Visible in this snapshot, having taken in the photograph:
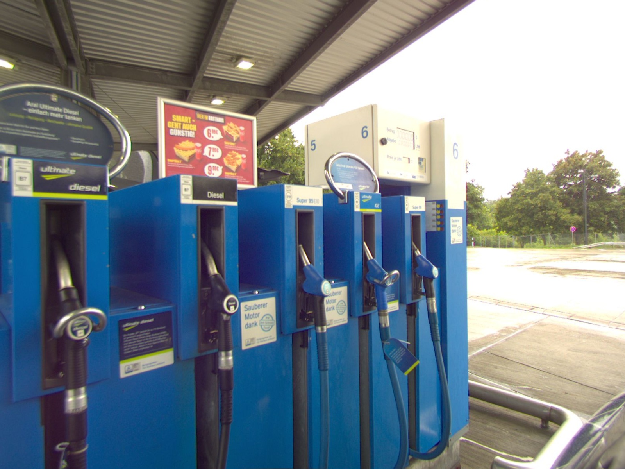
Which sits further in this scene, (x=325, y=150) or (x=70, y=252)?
(x=325, y=150)

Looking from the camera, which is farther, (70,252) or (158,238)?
(158,238)

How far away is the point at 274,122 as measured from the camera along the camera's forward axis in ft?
5.03

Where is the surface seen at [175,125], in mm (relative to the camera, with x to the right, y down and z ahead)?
(-523, -401, 1444)

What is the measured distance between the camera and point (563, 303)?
842 centimetres

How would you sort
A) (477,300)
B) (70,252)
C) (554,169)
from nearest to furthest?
(70,252) → (477,300) → (554,169)

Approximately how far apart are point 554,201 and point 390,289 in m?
48.9

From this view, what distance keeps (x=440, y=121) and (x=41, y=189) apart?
2.09m

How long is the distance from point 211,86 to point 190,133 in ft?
0.64

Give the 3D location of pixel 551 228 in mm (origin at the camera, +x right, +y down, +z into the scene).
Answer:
(29868, -735, 50711)

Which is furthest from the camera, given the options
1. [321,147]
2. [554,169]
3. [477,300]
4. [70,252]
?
[554,169]

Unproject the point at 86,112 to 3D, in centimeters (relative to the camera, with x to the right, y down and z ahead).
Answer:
(-61, -32, 101)

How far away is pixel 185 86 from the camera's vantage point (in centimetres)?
144

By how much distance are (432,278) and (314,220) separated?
38.4 feet

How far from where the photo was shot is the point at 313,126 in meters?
2.23

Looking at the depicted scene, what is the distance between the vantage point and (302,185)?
1.59 m

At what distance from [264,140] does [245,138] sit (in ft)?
0.50

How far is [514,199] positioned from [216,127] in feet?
193

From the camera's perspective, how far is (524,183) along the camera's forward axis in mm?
52541

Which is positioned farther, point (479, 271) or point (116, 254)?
point (479, 271)

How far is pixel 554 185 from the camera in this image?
51.7m

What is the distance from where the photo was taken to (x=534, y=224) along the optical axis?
52.3 m

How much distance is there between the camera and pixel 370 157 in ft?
6.22
